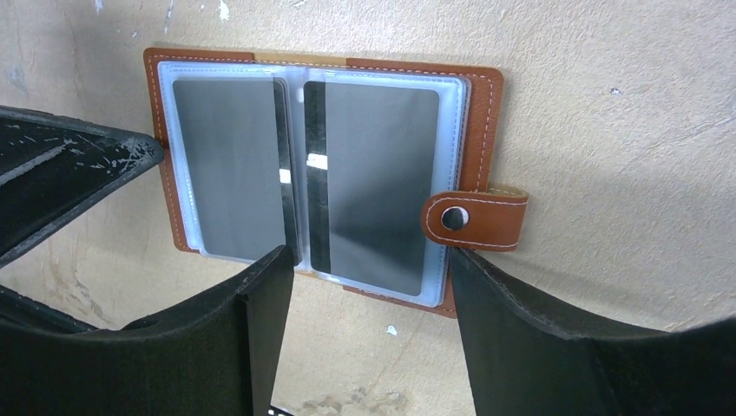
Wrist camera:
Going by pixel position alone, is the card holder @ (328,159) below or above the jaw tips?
above
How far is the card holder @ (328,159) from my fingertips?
approx. 1.7 inches
